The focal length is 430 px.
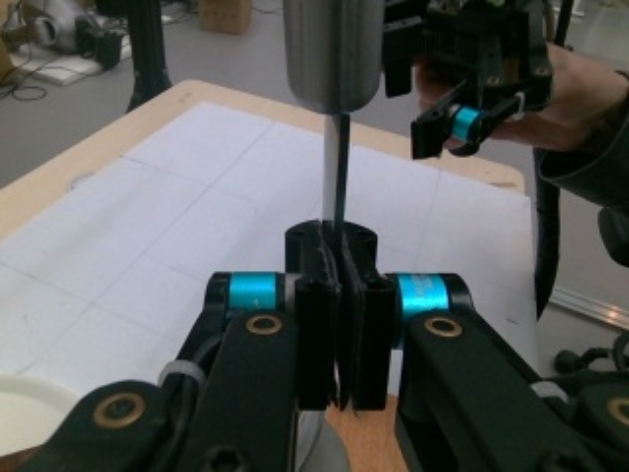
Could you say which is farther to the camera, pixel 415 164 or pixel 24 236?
pixel 415 164

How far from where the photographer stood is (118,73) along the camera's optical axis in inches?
85.89

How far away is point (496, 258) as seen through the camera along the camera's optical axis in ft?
1.589

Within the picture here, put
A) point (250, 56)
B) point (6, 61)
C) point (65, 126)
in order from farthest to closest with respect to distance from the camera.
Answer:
point (250, 56) → point (6, 61) → point (65, 126)

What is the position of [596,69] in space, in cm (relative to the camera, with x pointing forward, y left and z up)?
(28.0, -17.8, 10.5)

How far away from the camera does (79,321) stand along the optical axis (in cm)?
34.3

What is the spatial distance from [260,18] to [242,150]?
3052 millimetres

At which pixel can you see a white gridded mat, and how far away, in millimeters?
(164,227), 442 millimeters

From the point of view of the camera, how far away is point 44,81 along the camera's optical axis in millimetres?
1986

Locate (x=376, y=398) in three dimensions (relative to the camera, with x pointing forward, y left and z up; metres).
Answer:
(0.087, -0.012, -0.033)

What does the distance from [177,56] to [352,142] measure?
2.241 m

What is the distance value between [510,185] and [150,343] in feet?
1.723

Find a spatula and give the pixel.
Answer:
[339,177]

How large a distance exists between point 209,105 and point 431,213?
378mm

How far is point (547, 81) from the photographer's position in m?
0.228

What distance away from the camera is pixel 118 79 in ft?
6.990

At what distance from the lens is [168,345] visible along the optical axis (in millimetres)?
341

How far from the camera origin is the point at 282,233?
462 mm

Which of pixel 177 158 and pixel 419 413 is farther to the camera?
pixel 177 158
